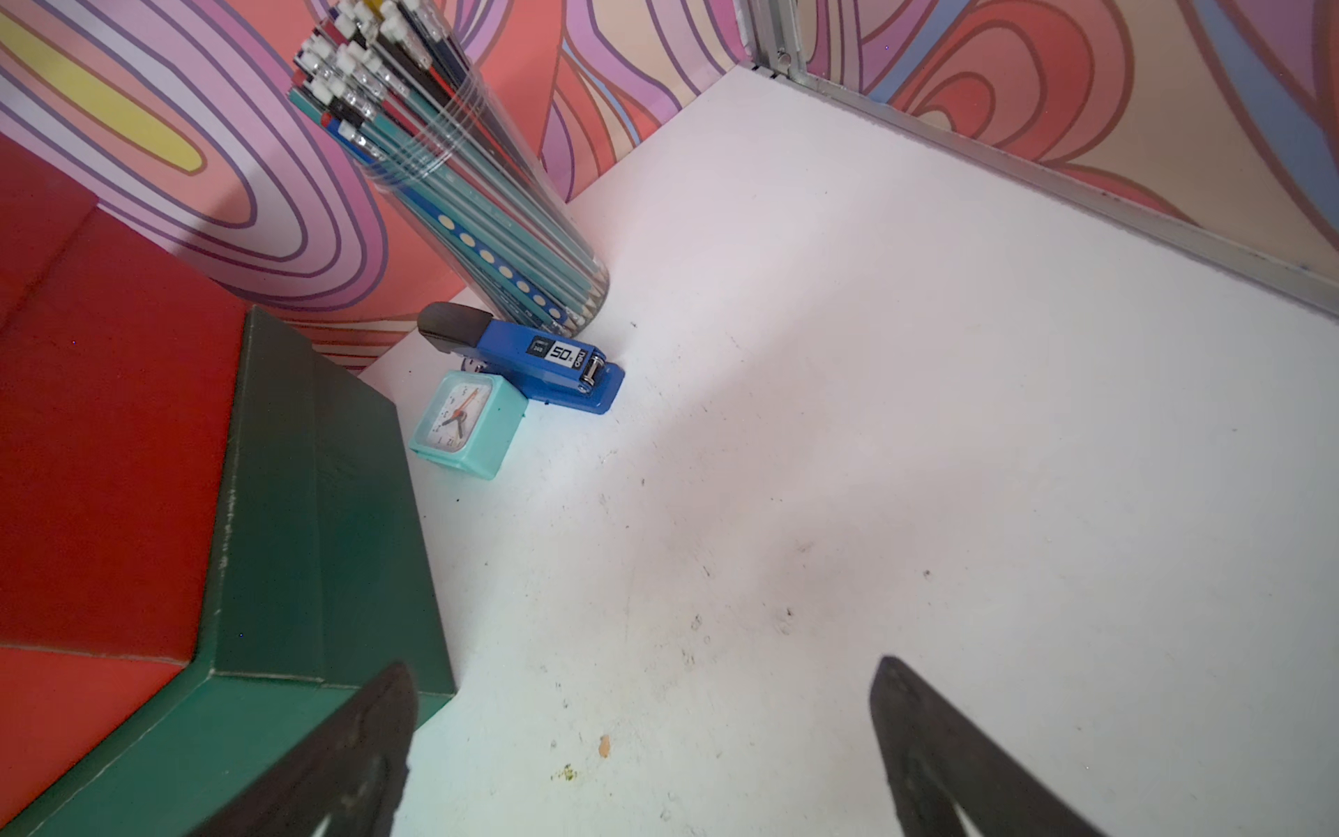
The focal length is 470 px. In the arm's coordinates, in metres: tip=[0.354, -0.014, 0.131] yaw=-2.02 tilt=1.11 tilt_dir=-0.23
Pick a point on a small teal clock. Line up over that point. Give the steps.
Small teal clock: pixel (467, 428)
Going straight down, the gripper lands at: (774, 725)
Offset right in the picture ≈ -0.167 m
Offset up in the picture ≈ 0.153 m
Picture right, in the arm's axes = (cos(yaw), sin(yaw)) = (cos(-2.02), sin(-2.02)) = (-0.434, -0.901)
Picture up, in the arm's axes = (-sin(yaw), cos(yaw)) = (0.901, -0.434)
Move = offset right × picture right + offset up × picture up = -0.167 × (-0.434, -0.901) + 0.153 × (0.901, -0.434) = (0.210, 0.084) m
Target = tip + move = (0.354, -0.014) + (0.210, 0.084) = (0.564, 0.070) m
Length of the move = √(0.210² + 0.084²) = 0.226 m
Lined up before moving (within 0.02 m)? 0.226 ≥ 0.02, so no
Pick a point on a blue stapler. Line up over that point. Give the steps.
Blue stapler: pixel (560, 370)
Going straight down, the gripper lands at: (774, 725)
Offset right in the picture ≈ -0.094 m
Offset up in the picture ≈ 0.167 m
Picture right, in the arm's axes = (cos(yaw), sin(yaw)) = (cos(-2.02), sin(-2.02)) = (-0.434, -0.901)
Picture up, in the arm's axes = (-sin(yaw), cos(yaw)) = (0.901, -0.434)
Move = offset right × picture right + offset up × picture up = -0.094 × (-0.434, -0.901) + 0.167 × (0.901, -0.434) = (0.191, 0.012) m
Target = tip + move = (0.354, -0.014) + (0.191, 0.012) = (0.545, -0.002) m
Length of the move = √(0.191² + 0.012²) = 0.191 m
Lined up before moving (within 0.02 m)? 0.191 ≥ 0.02, so no
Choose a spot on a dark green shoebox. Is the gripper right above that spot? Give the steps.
Dark green shoebox: pixel (318, 588)
Going straight down, the gripper lands at: (774, 725)
Offset right in the picture ≈ -0.183 m
Offset up in the picture ≈ 0.048 m
Picture right, in the arm's axes = (cos(yaw), sin(yaw)) = (cos(-2.02), sin(-2.02)) = (-0.434, -0.901)
Picture up, in the arm's axes = (-sin(yaw), cos(yaw)) = (0.901, -0.434)
Move = offset right × picture right + offset up × picture up = -0.183 × (-0.434, -0.901) + 0.048 × (0.901, -0.434) = (0.123, 0.144) m
Target = tip + move = (0.354, -0.014) + (0.123, 0.144) = (0.477, 0.130) m
Length of the move = √(0.123² + 0.144²) = 0.189 m
Lined up (within 0.02 m)? 0.189 ≥ 0.02, so no
